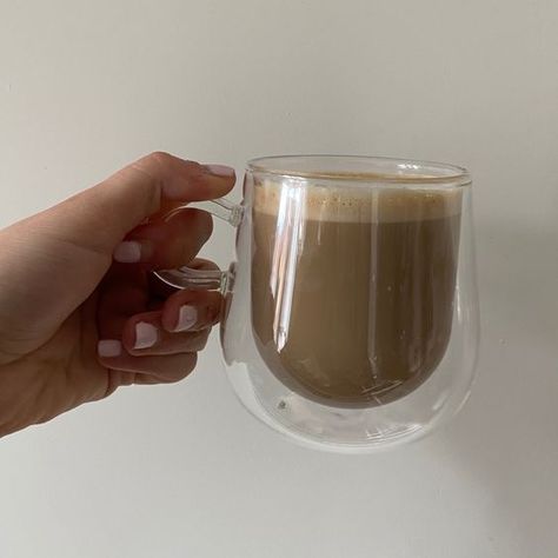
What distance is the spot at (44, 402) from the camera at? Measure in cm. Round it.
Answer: 43 cm
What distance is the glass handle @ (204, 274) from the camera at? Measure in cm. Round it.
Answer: 40 cm
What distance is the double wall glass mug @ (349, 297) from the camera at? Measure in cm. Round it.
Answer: 35 cm
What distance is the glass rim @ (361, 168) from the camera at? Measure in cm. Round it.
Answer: 40 cm
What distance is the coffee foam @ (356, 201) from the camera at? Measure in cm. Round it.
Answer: 34 cm
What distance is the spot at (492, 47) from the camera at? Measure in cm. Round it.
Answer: 38 cm
